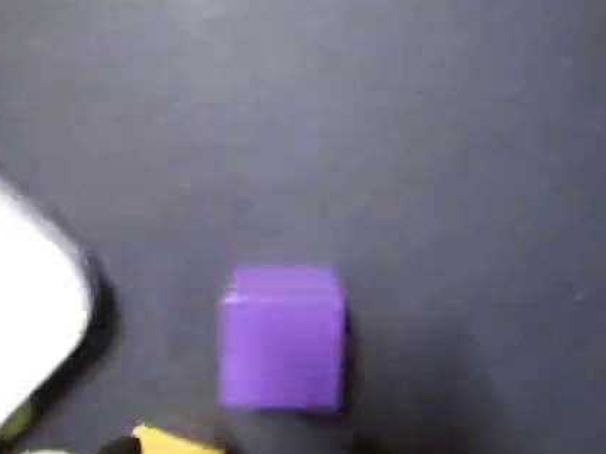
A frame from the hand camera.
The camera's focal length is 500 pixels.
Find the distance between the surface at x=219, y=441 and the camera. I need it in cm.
Around 14.0 centimetres.

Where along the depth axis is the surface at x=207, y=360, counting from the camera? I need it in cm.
Around 13.5 centimetres.

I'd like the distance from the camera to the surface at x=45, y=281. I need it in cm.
Maybe 12.9 centimetres.

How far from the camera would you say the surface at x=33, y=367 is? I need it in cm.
It's 13.4 centimetres away.

